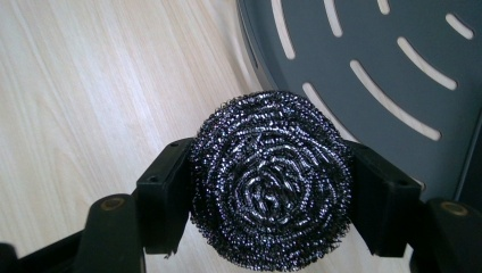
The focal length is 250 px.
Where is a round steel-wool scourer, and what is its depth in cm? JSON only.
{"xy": [269, 157], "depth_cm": 6.6}
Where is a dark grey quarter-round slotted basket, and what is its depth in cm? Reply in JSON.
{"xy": [368, 46], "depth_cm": 18.8}
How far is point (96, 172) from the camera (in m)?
0.189
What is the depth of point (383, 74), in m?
0.187
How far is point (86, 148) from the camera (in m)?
0.190
